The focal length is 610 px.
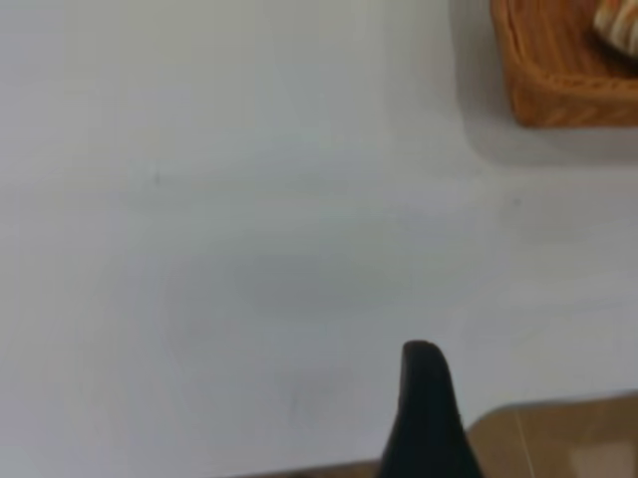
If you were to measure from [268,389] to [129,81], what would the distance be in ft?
0.95

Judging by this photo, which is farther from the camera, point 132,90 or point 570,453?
point 132,90

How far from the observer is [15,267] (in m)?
0.45

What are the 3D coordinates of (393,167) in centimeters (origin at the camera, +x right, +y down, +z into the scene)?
(5.5, -6.4, 49.4)

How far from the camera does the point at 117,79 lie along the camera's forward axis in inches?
20.58

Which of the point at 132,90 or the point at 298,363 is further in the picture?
the point at 132,90

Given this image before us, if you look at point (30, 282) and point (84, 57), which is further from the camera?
point (84, 57)

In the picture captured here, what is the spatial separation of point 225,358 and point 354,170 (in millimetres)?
179

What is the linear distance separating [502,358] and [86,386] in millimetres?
289

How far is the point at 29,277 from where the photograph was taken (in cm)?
45.1

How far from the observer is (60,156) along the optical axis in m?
0.49

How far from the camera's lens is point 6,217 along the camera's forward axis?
0.47 metres

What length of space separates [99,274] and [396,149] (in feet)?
0.82

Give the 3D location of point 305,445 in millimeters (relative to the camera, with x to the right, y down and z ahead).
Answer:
(-13, 133, 407)

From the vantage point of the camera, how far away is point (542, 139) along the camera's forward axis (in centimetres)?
50.6

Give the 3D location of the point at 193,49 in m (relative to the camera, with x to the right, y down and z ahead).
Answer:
(-0.115, -0.173, 0.537)

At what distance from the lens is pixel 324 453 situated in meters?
0.41

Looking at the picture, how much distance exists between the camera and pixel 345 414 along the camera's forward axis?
0.42 meters

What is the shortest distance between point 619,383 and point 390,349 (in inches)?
14.51

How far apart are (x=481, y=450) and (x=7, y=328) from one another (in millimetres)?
338

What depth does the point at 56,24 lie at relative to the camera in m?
0.55
